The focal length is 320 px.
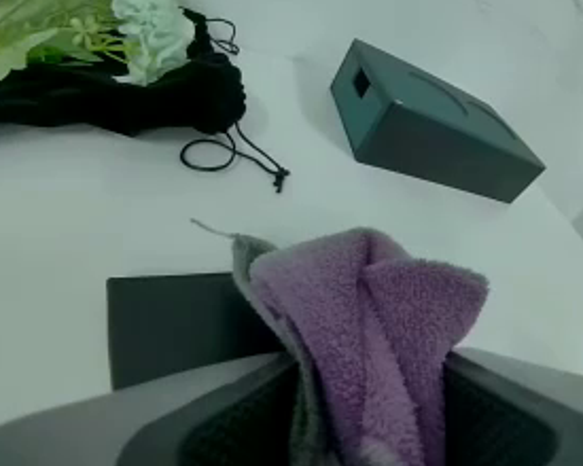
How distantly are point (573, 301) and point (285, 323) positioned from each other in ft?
1.118

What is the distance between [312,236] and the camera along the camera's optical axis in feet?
0.672

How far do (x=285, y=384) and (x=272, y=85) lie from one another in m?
0.298

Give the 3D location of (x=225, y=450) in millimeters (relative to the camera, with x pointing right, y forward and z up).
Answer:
(-19, 77, -56)

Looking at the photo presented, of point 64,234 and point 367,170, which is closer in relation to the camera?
point 64,234

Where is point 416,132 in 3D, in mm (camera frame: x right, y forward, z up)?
(109, 259, 90)

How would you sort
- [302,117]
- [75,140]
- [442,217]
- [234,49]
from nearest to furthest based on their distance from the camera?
[75,140], [442,217], [302,117], [234,49]

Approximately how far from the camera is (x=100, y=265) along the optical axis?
5.75 inches

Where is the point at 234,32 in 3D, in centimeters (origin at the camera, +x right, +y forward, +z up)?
(-7.4, 33.2, 22.8)

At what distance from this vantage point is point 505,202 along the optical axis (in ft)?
1.137

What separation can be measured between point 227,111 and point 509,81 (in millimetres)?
573

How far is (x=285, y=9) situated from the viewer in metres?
0.323

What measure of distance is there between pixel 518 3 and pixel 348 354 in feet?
1.882

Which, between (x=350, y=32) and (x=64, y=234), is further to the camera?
(x=350, y=32)

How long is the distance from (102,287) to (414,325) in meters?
0.132

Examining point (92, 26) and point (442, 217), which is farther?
point (442, 217)

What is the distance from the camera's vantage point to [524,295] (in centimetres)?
23.9

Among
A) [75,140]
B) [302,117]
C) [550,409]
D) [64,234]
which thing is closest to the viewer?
[550,409]

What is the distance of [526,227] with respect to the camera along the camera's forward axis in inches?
12.88

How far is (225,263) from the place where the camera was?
0.172m

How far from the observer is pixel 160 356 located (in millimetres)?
121

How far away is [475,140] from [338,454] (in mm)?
293

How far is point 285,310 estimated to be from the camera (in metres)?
0.107
